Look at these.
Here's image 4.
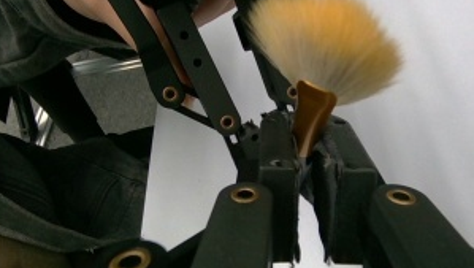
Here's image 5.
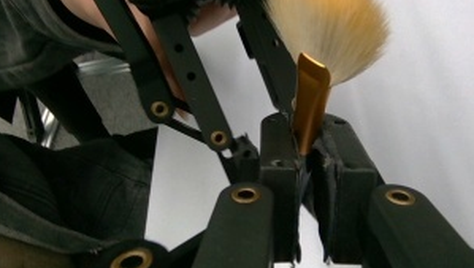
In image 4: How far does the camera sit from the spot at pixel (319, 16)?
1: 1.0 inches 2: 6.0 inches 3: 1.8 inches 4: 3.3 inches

4

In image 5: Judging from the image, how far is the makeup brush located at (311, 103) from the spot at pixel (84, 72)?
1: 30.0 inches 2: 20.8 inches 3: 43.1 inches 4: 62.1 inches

4

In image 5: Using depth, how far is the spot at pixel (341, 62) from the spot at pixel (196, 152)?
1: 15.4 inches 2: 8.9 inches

2

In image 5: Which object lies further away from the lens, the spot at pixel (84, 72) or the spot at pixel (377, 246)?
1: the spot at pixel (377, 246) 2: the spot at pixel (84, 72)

2

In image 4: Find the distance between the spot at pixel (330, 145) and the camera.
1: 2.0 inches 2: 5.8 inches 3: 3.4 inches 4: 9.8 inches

3

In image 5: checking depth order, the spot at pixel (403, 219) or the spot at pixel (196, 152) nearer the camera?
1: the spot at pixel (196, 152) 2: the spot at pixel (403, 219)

2

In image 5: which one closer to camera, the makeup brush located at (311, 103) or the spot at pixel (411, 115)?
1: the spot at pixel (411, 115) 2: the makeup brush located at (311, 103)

2

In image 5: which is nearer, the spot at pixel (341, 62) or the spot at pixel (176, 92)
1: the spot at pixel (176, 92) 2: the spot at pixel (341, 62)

2

